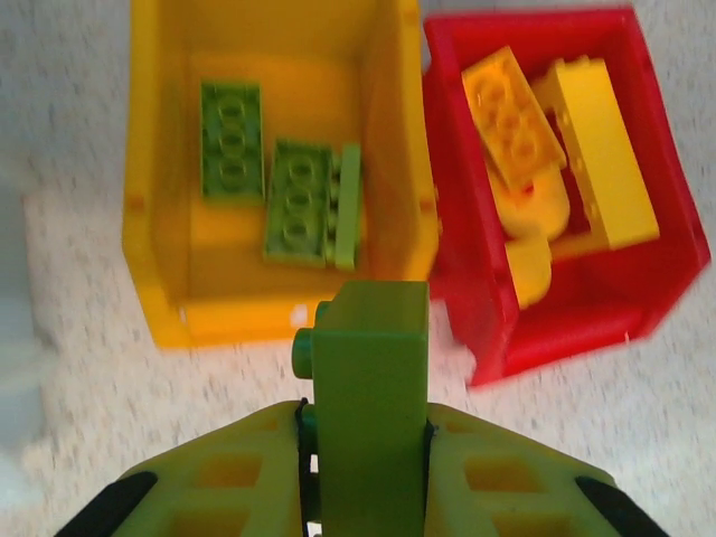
camera to the yellow container at pixel (169, 279) distance pls
No need to be exact.
Answer: About 18 centimetres.
camera to the upright green lego at pixel (369, 358) distance pls
No need to be exact.
Answer: About 7 centimetres.
camera to the red container at pixel (493, 326) distance pls
No need to be exact.
Answer: About 19 centimetres.
camera to the point at (587, 295) distance pls
No need to be exact.
Answer: About 28 centimetres.
